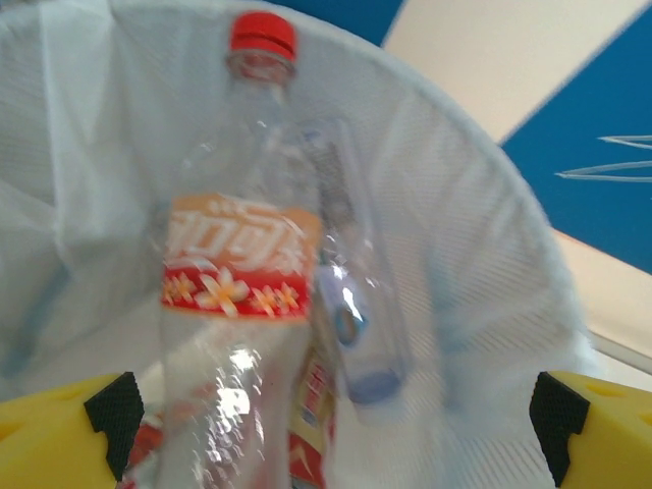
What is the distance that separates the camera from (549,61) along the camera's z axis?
26.5 cm

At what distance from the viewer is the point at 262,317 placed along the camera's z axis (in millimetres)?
146

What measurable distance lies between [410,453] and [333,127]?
0.188 meters

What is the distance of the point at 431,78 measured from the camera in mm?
302

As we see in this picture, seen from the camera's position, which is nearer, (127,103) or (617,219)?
(127,103)

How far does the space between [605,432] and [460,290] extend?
149mm

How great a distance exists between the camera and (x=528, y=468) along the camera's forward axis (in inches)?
5.98

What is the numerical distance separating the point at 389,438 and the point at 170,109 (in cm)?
22.6

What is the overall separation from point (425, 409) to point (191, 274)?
0.520ft

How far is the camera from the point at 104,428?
82 millimetres

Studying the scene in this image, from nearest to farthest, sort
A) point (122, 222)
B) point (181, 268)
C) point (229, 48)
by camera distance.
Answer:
point (181, 268)
point (229, 48)
point (122, 222)

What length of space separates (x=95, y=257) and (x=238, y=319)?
0.147m

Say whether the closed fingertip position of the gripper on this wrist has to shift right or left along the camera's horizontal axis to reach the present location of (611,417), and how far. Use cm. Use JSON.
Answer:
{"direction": "right", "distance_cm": 4.7}

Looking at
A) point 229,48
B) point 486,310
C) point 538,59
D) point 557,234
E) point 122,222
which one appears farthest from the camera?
point 557,234

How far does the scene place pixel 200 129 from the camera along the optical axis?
22.4cm

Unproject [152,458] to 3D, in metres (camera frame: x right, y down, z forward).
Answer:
(-0.069, 0.085, 0.156)

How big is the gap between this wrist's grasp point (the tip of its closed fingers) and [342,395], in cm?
19.2

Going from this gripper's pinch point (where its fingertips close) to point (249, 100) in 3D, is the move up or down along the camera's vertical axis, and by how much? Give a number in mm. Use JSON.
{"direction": "up", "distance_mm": 98}

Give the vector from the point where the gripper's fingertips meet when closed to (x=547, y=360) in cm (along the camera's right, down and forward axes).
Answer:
(8.6, 1.1, 6.3)

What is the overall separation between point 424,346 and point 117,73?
8.50 inches

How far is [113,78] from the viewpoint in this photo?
173mm

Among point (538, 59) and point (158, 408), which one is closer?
point (158, 408)

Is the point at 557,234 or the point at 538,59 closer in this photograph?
the point at 538,59

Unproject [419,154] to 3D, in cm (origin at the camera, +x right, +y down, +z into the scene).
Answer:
(4.9, -4.7, 21.2)

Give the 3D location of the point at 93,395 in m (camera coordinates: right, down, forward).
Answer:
(-0.046, 0.030, 0.078)

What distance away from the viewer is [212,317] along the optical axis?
0.144 metres

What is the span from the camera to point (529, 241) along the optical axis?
178 millimetres
